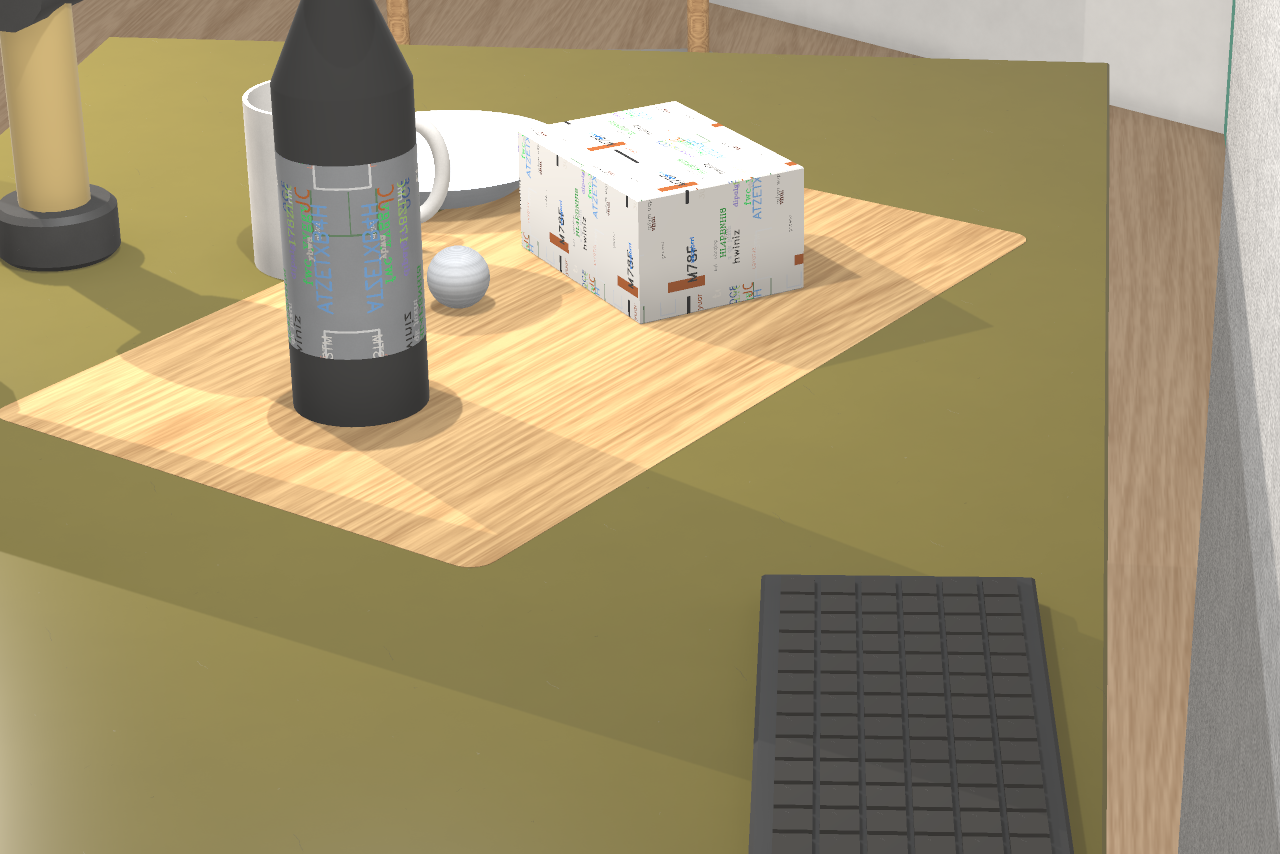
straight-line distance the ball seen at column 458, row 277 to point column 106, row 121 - 1.6 feet
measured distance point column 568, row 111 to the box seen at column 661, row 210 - 1.4 feet
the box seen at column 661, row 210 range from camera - 5.5 feet
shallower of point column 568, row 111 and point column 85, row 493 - Point column 85, row 493
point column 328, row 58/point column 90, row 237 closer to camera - Point column 328, row 58
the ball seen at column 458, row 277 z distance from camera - 5.6 feet
